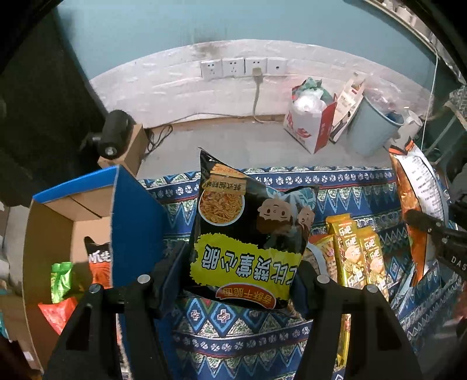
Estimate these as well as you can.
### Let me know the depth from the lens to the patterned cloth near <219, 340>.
15.3 centimeters

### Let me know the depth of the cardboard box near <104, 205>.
20.5 centimeters

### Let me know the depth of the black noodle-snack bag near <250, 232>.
8.7 centimeters

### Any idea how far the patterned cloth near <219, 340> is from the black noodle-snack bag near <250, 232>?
16.0 centimeters

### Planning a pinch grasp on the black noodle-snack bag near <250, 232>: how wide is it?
5.9 centimeters

